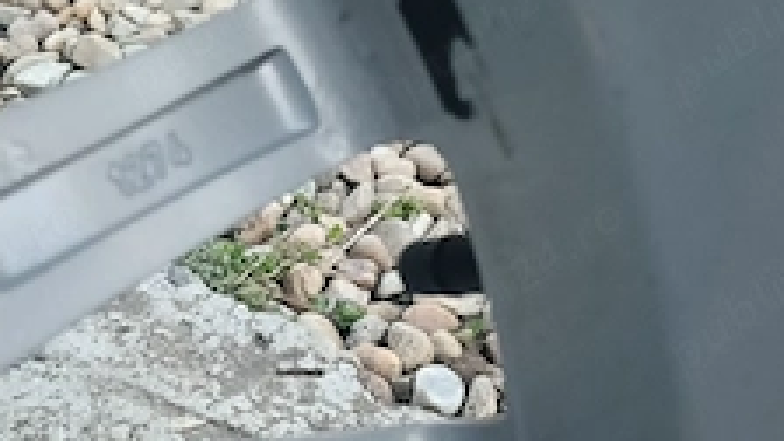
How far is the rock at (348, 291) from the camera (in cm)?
58.3
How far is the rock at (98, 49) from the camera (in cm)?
65.5
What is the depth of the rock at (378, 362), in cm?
55.5
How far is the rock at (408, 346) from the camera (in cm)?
56.1
